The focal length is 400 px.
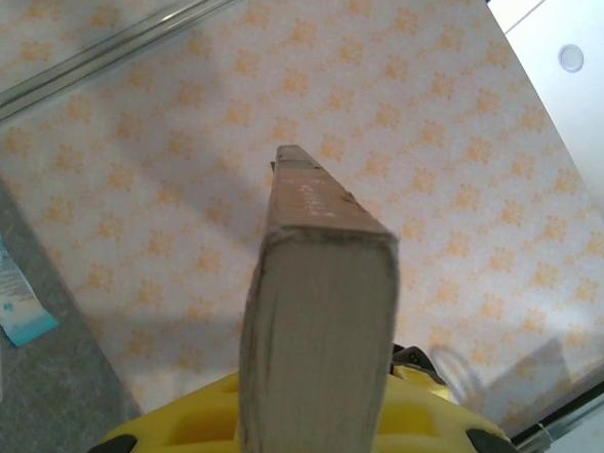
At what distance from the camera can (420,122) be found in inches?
30.78

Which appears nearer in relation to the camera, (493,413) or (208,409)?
(208,409)

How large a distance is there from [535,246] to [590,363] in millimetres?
266

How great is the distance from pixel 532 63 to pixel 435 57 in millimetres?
1832

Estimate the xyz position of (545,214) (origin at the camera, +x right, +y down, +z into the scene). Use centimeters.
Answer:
(48.6, -2.3, 79.5)

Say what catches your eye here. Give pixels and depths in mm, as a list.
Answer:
- pale page block [312,347]: 50 mm

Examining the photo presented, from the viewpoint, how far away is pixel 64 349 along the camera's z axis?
1.909 feet

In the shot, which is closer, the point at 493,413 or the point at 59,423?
the point at 59,423

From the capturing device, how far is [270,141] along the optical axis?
762mm

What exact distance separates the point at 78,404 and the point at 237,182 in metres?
0.429

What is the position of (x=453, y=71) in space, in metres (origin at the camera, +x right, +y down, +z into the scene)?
(0.296, -0.303, 0.785)

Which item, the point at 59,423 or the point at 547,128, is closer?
the point at 59,423

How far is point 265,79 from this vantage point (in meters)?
0.762

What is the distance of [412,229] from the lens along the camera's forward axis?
0.781 metres

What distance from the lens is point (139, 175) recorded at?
74.5 centimetres

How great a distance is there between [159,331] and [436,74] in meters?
0.720

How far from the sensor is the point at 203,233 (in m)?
0.750

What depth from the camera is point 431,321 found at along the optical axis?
30.76 inches
